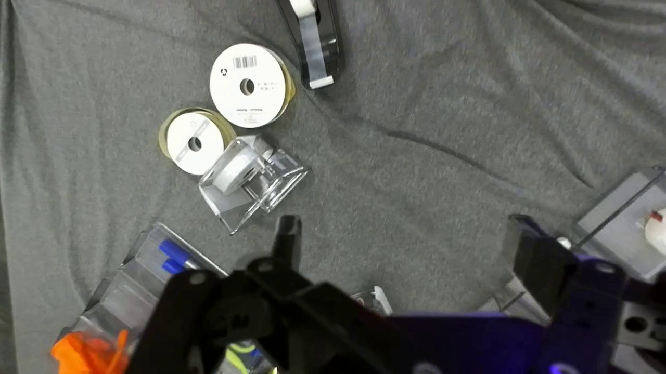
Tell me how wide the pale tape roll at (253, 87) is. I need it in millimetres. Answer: 105 millimetres
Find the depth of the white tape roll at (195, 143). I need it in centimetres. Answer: 52.1 centimetres
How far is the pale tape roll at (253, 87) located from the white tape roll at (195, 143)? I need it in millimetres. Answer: 114 millimetres
